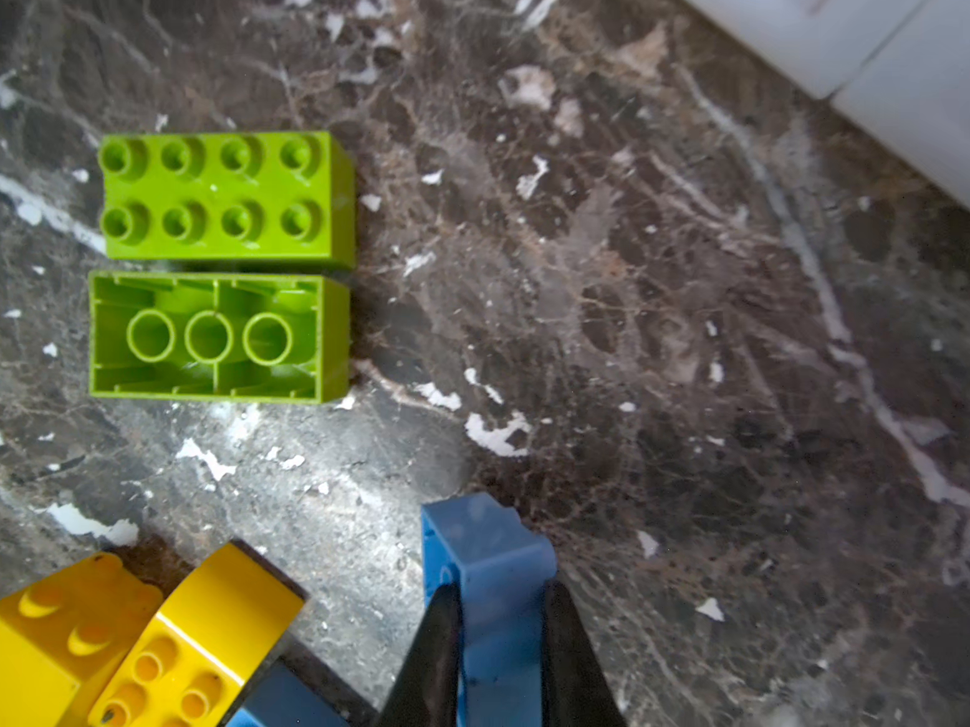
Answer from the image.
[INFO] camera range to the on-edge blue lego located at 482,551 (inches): 4
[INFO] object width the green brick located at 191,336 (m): 0.03
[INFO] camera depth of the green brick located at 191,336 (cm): 11
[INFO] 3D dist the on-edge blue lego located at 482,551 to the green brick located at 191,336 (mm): 95
